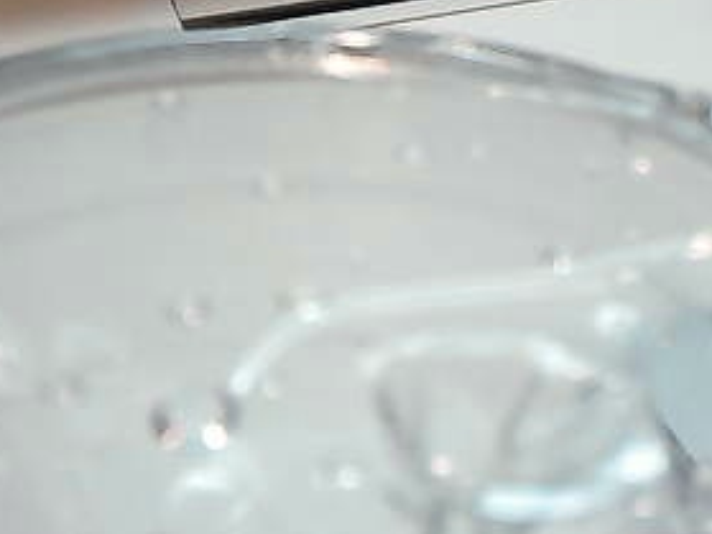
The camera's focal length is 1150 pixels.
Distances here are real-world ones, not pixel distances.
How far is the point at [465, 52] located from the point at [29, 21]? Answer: Best guess: 16.8cm.
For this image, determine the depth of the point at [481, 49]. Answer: Somewhere near 39.4cm.
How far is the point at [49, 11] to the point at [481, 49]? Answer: Around 16.9cm.
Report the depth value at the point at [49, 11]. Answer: The point at [49, 11] sits about 44.3cm away.
